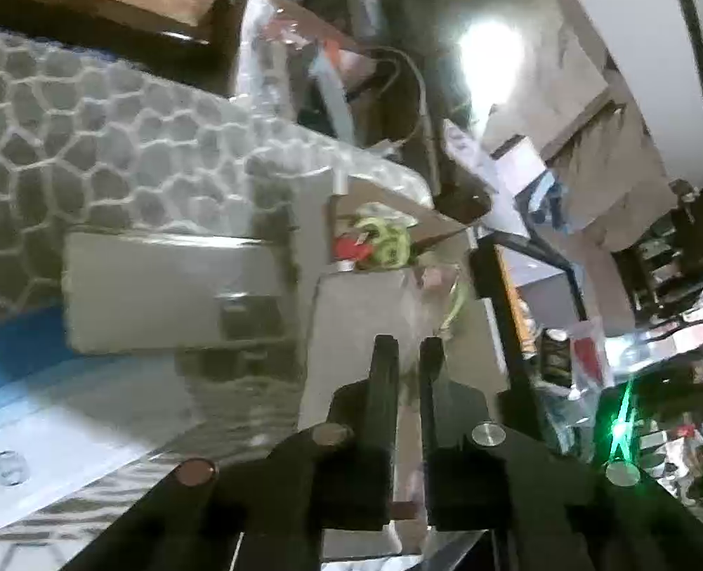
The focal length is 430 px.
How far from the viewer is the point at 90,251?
0.756 feet

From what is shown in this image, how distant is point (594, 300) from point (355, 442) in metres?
1.758

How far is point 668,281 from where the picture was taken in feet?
8.222

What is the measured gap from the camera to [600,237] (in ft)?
6.029

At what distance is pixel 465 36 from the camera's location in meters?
0.726

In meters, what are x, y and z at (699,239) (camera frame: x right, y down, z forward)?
(2.405, -0.259, 2.302)

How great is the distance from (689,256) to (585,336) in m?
2.578

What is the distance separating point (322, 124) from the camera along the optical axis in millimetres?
698

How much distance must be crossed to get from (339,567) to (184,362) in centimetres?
17.5

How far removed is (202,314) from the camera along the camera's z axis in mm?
272

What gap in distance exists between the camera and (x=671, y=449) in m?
1.325

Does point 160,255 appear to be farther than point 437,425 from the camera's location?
Yes

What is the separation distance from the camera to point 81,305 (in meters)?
0.218

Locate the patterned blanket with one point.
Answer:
[10,167]

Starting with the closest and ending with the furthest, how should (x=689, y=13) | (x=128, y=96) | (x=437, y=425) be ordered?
(x=437, y=425) → (x=128, y=96) → (x=689, y=13)

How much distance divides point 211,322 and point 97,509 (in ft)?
0.469

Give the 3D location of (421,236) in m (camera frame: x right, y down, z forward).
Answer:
(0.070, -0.049, 0.430)

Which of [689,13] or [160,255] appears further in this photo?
[689,13]
